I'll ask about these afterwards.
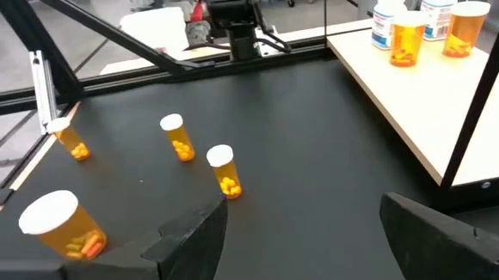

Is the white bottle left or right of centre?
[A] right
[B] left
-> A
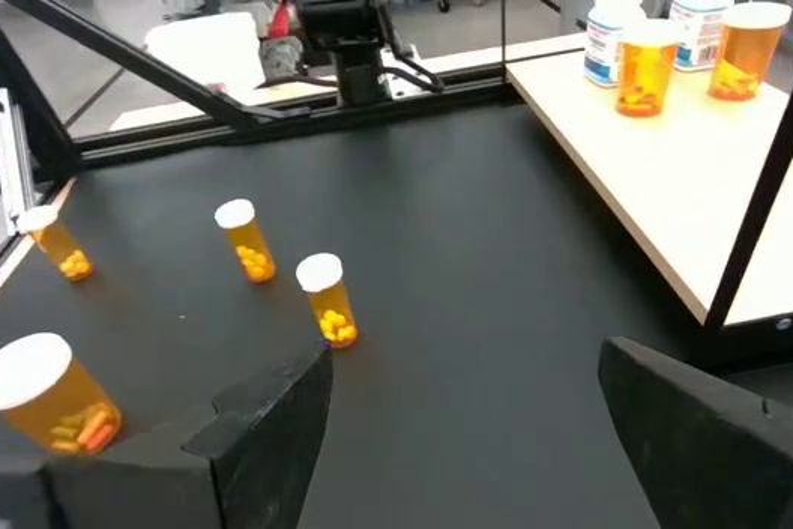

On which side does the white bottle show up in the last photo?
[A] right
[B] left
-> A
